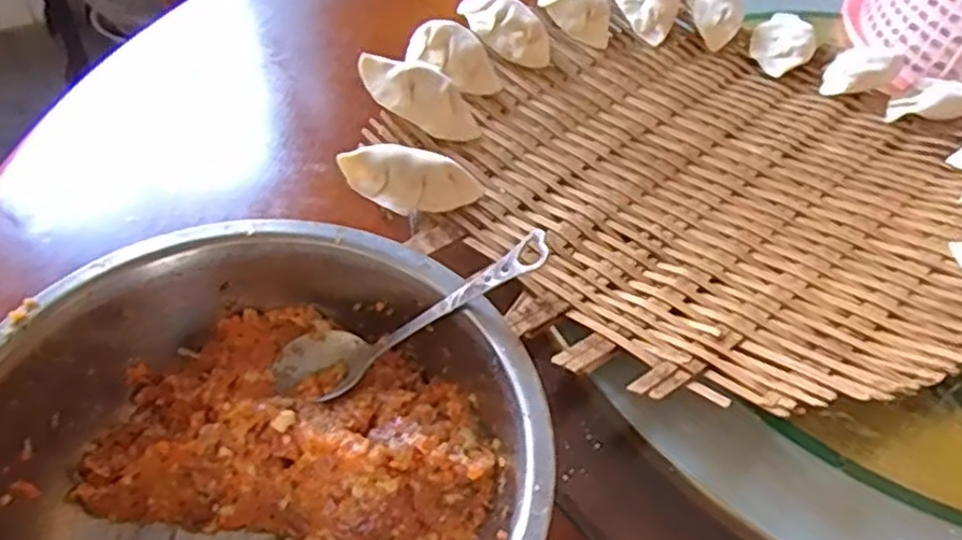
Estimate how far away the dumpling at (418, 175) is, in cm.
41.5
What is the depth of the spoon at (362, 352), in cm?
34.8
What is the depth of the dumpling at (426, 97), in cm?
45.6
